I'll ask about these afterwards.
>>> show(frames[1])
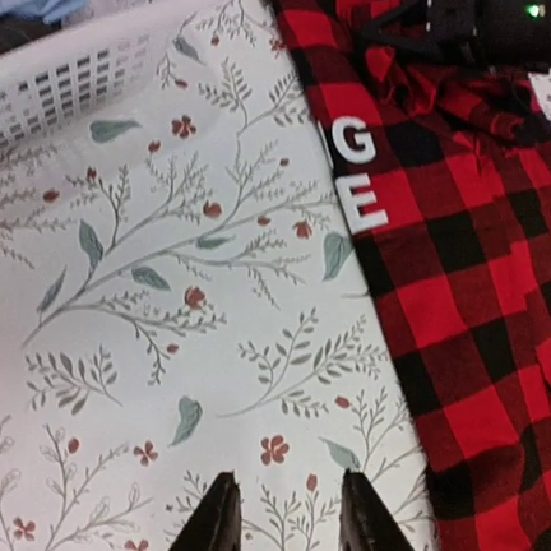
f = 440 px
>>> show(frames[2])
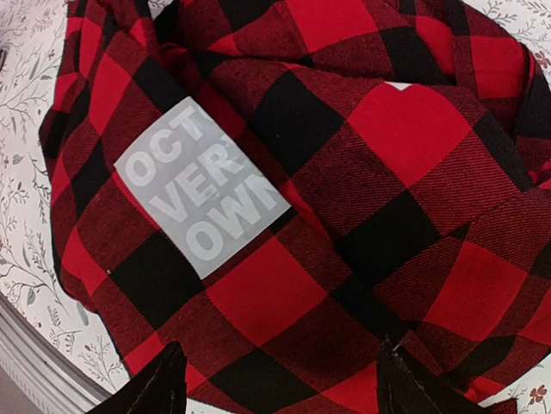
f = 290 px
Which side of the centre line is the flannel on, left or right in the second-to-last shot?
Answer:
right
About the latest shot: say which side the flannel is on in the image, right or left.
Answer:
right
